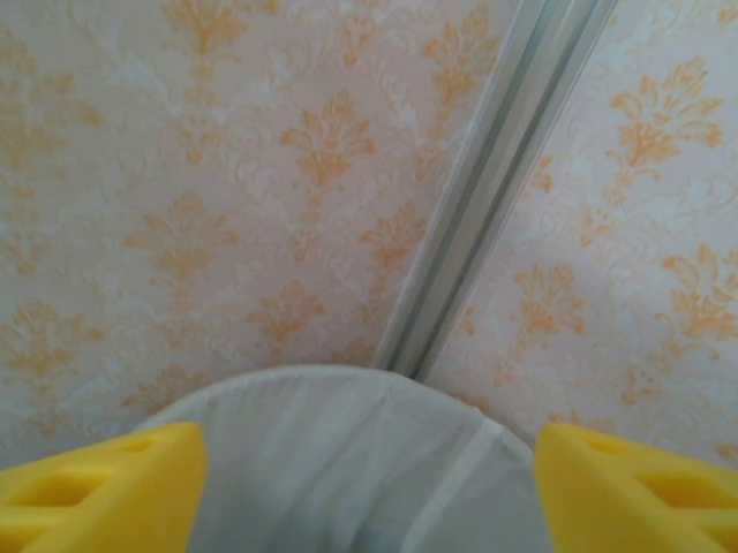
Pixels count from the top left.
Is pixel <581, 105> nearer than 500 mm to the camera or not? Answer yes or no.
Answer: yes
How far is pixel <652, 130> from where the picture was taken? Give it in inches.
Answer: The depth is 9.3 in.
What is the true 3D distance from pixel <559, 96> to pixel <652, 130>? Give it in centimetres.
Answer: Roughly 5.7 cm in a straight line.
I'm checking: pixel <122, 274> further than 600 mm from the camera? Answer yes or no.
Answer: no
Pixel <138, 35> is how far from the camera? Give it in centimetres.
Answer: About 17.9 cm.
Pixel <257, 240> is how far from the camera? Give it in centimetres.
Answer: Approximately 26.6 cm.
